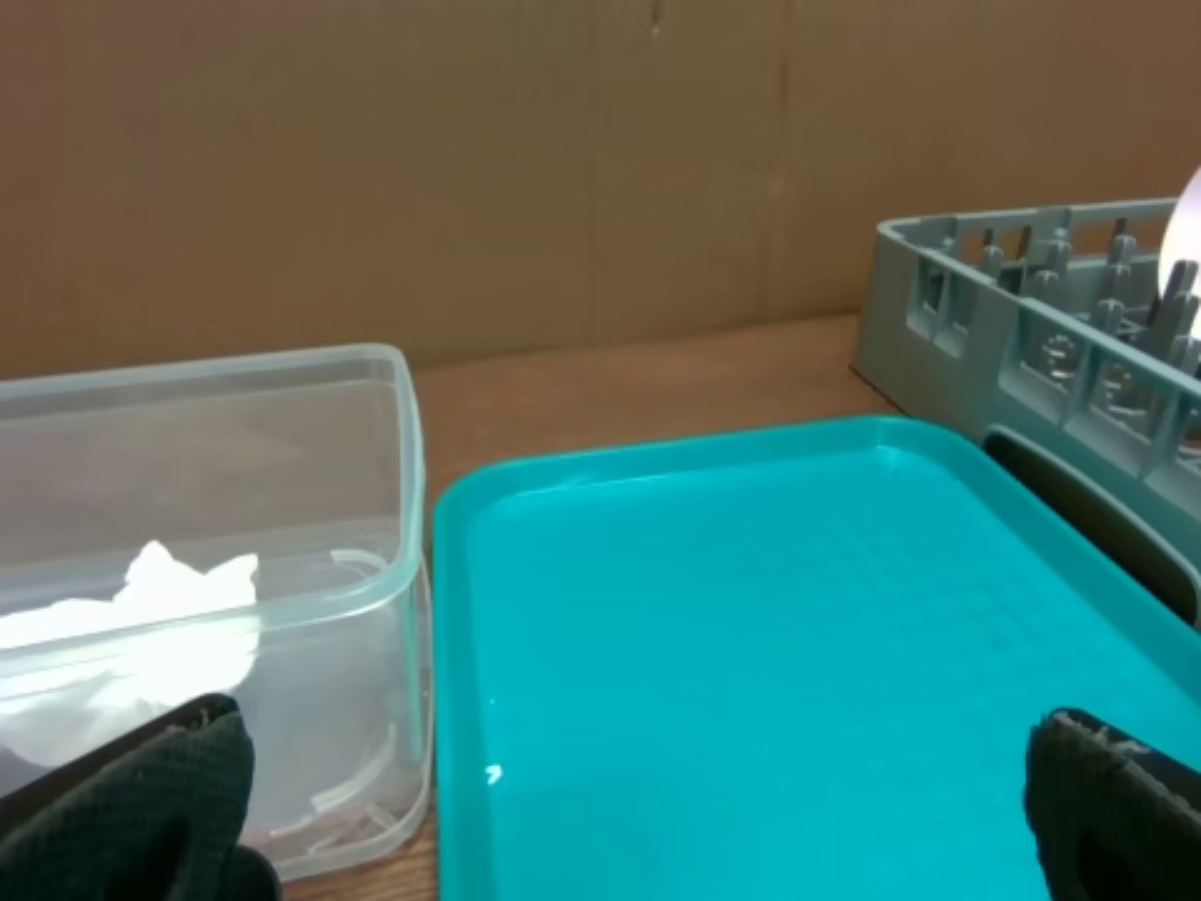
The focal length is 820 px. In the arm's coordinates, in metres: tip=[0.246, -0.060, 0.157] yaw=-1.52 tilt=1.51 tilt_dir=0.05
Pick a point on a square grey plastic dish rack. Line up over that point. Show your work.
Square grey plastic dish rack: at (1027, 346)
Where the gripper would land: below the image
Gap right in the image ≈ 0.206 m
Gap up in the image ≈ 0.339 m
Image right, in the arm's axes = (cos(yaw), sin(yaw)) = (cos(-1.52), sin(-1.52)) = (0.051, -0.999)
Image up, in the arm's axes = (-sin(yaw), cos(yaw)) = (0.999, 0.051)
Move = gap right × image right + gap up × image up = 0.206 × (0.051, -0.999) + 0.339 × (0.999, 0.051) = (0.349, -0.189) m
New position = tip + move = (0.246, -0.060) + (0.349, -0.189) = (0.595, -0.249) m
Distance to move = √(0.349² + (-0.189)²) = 0.397 m
Already lined up (within 0.02 m)? 0.397 ≥ 0.02, so no
